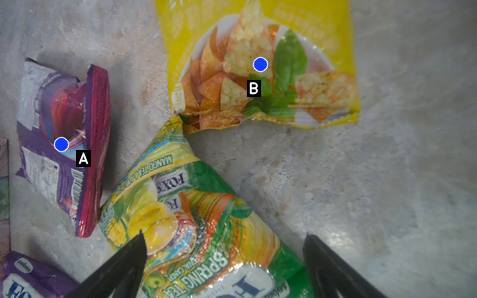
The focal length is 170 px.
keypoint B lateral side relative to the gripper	right
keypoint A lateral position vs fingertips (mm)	left: 131
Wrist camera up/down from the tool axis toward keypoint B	up
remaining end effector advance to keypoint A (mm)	63
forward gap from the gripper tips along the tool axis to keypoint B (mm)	32
